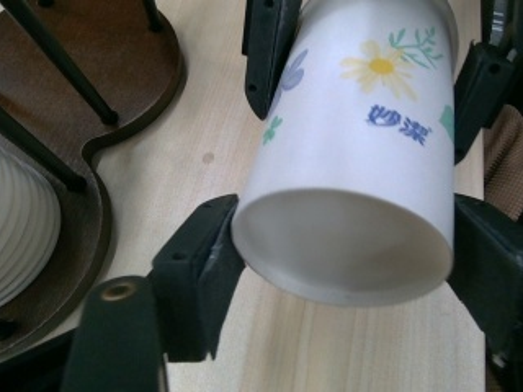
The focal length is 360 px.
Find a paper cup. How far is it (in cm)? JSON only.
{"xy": [344, 218], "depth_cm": 7.6}
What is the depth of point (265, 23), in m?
0.105
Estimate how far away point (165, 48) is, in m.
0.199
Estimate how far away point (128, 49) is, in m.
0.196
